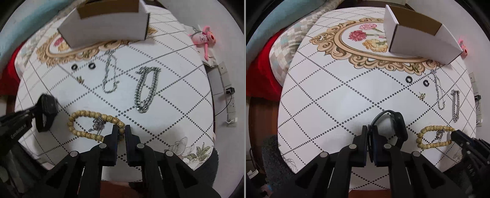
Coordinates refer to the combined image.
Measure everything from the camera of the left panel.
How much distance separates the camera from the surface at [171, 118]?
13.1 centimeters
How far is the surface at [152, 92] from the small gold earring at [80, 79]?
12.6 centimeters
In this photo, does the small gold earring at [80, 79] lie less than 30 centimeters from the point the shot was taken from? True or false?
True
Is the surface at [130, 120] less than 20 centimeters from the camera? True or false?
True
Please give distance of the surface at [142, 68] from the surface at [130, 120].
8.8 centimeters
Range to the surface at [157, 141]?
12.6 centimeters
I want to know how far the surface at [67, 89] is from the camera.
15.2 centimeters
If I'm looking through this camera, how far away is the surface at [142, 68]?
14.9 centimeters
